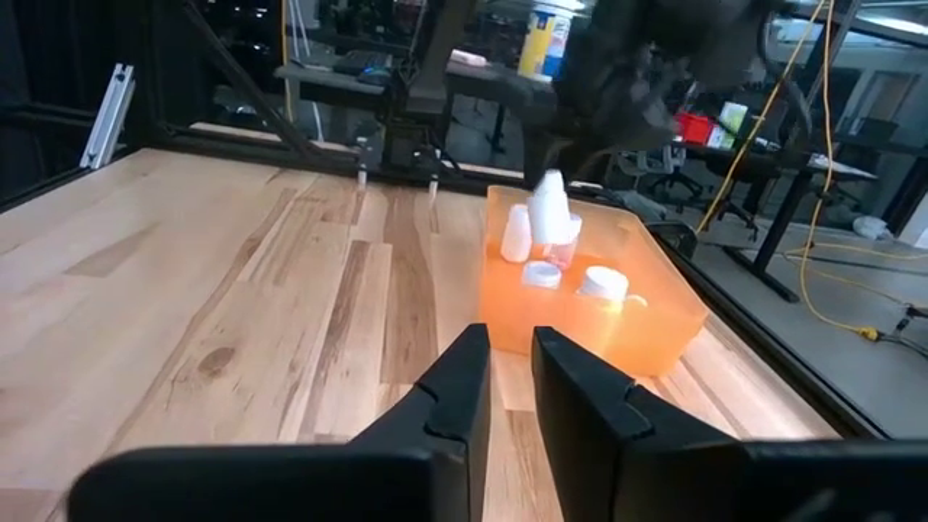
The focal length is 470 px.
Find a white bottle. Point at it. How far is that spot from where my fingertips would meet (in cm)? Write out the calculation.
Where the fingertips would meet: at (517, 342), depth ~ 10.9 cm
White bottle: at (516, 237), depth ~ 52.3 cm
Ahead = object depth - fingertip depth = 52.3 - 10.9 = 41.4 cm
Right of the fingertips ~ 4.0 cm
Down from the fingertips ~ -4.6 cm
Straight-line distance = sqrt(ahead**2 + right**2 + down**2) = sqrt(41.4**2 + 4.0**2 + (-4.6)**2) = 41.8 cm
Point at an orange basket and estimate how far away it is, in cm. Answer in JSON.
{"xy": [635, 332], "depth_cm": 37.3}
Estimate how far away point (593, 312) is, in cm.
36.2
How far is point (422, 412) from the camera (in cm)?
6.6
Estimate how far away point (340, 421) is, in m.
0.29
